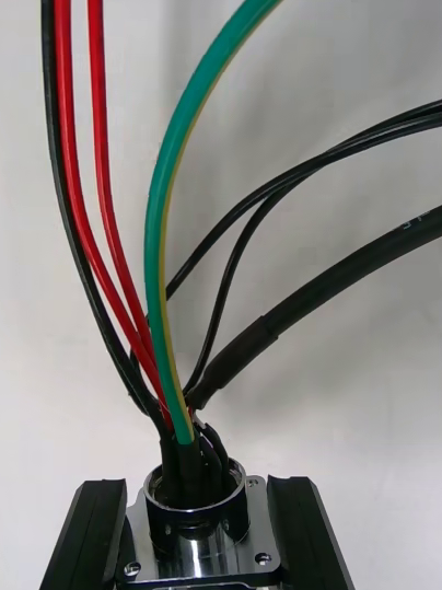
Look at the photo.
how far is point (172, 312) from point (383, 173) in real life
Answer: Approx. 6.6 cm
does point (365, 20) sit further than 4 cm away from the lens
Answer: Yes
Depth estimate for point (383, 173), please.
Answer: Approx. 10.4 cm
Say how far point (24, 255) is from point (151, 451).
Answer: Approx. 7.3 cm
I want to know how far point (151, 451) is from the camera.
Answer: Approx. 13.7 cm
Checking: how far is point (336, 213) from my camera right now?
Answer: Approx. 10.8 cm
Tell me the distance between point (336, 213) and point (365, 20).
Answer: Approx. 4.3 cm
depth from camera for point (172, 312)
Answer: Approx. 12.4 cm
